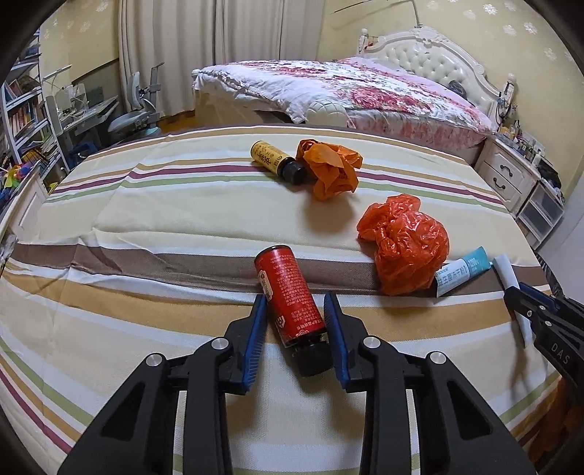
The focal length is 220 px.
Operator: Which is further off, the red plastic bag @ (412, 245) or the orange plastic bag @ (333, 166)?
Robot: The orange plastic bag.
